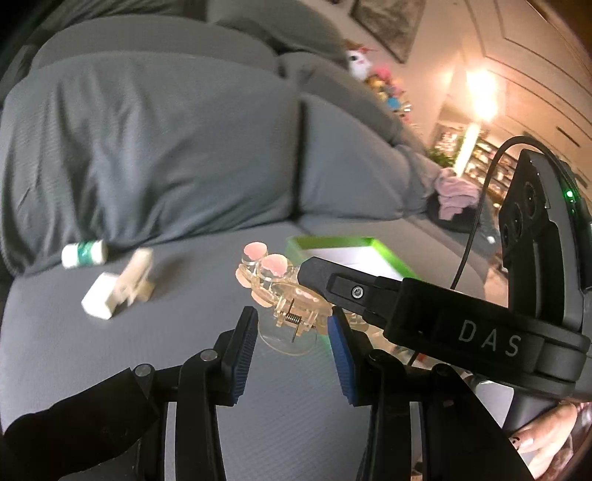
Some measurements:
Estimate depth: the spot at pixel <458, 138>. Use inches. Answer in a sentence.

The camera sees the spot at pixel <458, 138> at a depth of 108.7 in.

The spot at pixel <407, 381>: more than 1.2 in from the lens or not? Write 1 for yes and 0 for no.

1

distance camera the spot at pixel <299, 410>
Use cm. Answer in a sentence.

The z-distance from the camera to the spot at pixel <299, 410> is 19.6 cm.

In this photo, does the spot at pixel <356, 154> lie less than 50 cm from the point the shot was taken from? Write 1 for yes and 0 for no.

0

